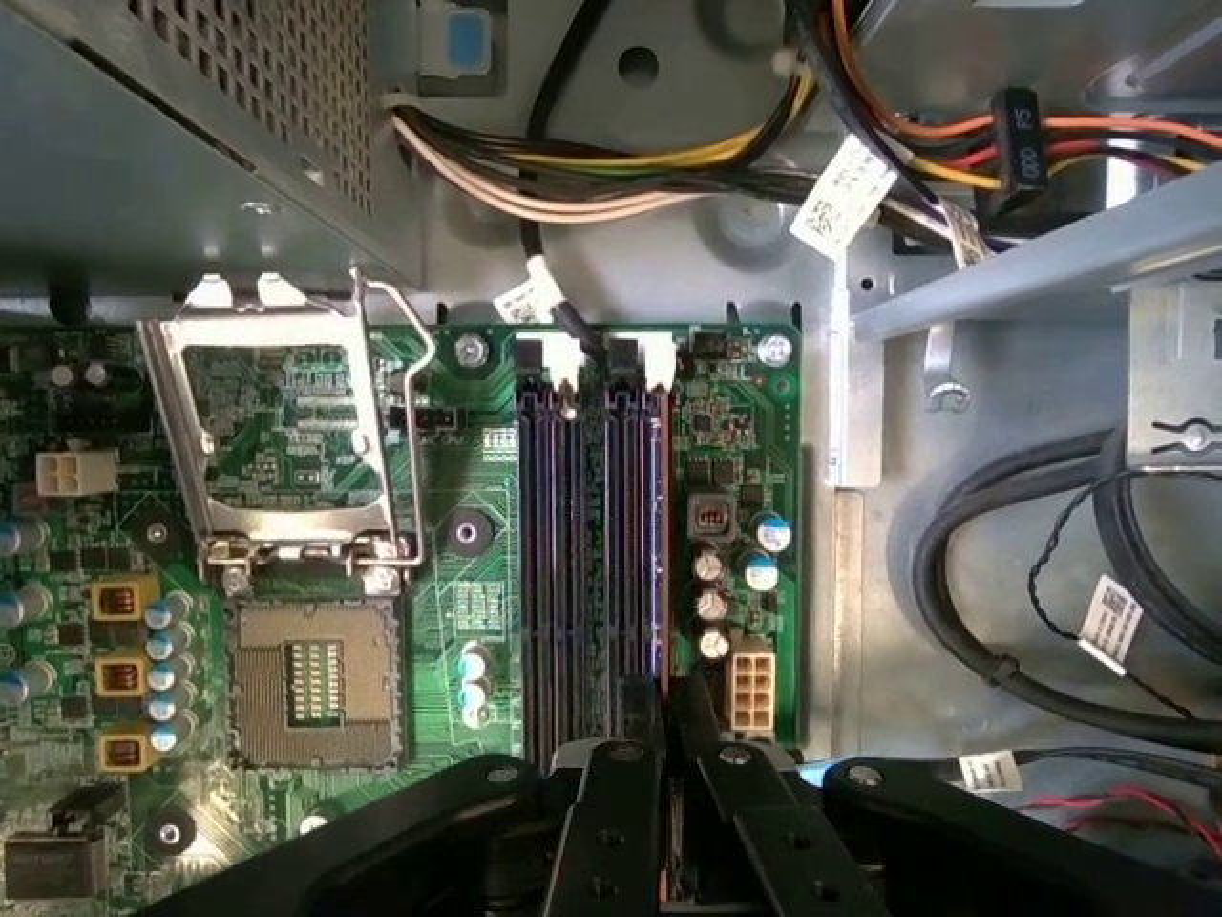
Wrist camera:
Is the ram on the right-hand or left-hand side of the open processor socket in this picture? Answer: Right.
Is the width of the open processor socket larger than 0.9 inches? True or false? Answer: True.
